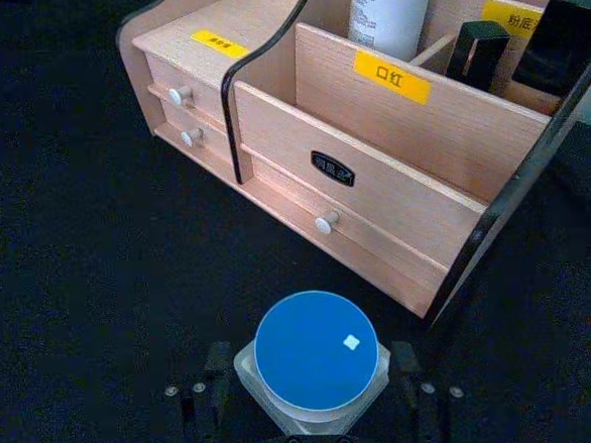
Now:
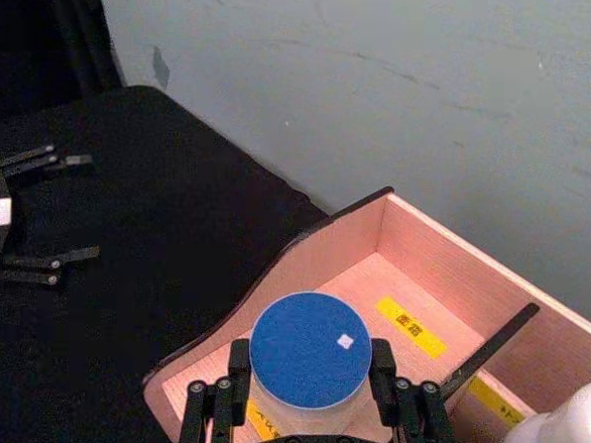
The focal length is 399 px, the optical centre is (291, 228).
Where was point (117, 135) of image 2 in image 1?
out of view
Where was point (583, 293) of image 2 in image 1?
out of view
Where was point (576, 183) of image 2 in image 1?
out of view
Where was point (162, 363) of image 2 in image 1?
[129, 18]
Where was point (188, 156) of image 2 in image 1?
out of view
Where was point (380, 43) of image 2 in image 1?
out of view
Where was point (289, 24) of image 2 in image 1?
out of view
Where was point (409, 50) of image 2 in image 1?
out of view
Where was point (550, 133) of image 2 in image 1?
out of view
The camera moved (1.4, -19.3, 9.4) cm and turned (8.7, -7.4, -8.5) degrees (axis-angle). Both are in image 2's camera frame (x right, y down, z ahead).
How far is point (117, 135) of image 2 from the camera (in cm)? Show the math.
Match in image 1: out of view, so can't triangulate
Estimated depth ≈ 59.3 cm
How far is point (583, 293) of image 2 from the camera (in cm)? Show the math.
Match in image 1: out of view, so can't triangulate
Estimated depth ≈ 27.1 cm
